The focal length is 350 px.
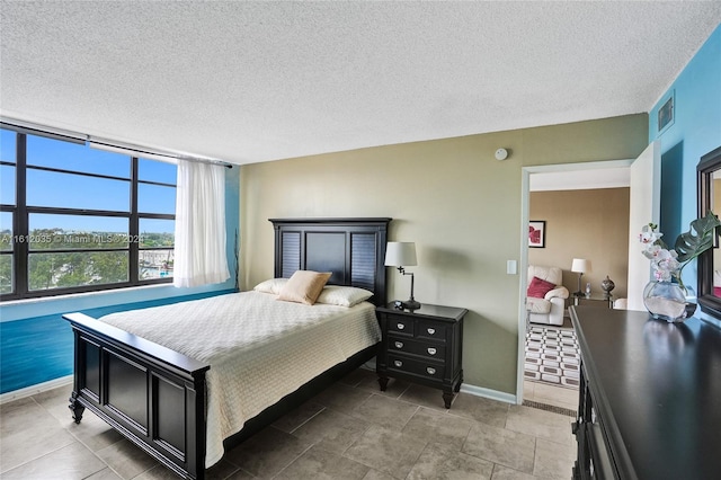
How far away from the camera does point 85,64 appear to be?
1.98 m

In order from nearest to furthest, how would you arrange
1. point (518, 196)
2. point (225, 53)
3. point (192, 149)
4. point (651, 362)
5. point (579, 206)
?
point (651, 362) → point (225, 53) → point (518, 196) → point (192, 149) → point (579, 206)

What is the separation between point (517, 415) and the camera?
2822 millimetres

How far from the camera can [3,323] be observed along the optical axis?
291 cm

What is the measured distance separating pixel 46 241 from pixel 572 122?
4777mm

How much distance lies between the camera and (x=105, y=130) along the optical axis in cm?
319

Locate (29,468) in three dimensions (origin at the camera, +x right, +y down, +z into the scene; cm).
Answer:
(-200, 138, 211)

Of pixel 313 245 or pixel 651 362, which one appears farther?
pixel 313 245

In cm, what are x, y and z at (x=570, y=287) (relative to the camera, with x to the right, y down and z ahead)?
(364, 83, 603)

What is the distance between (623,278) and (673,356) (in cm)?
557

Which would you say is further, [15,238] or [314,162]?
[314,162]

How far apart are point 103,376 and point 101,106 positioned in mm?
1960

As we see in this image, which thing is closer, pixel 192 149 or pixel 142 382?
pixel 142 382

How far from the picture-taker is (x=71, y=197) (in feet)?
11.2

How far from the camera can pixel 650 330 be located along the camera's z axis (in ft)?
4.52

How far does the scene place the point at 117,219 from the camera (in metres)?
3.75

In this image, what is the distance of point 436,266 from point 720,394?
2580mm

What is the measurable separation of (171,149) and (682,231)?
14.7 feet

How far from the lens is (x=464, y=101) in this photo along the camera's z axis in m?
2.46

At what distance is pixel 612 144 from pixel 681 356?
219cm

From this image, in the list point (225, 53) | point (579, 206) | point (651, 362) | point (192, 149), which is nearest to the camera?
point (651, 362)

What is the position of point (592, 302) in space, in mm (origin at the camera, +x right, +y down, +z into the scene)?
(3771, 1019, 5664)

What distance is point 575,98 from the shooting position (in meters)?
2.37
